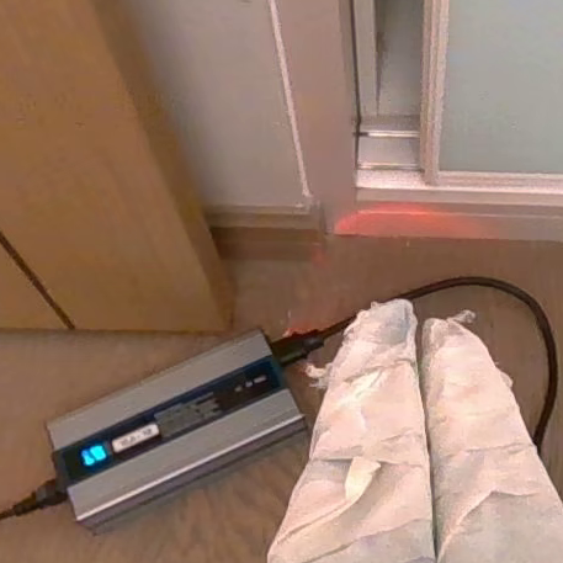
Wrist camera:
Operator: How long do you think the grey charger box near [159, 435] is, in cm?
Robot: about 22.4 cm
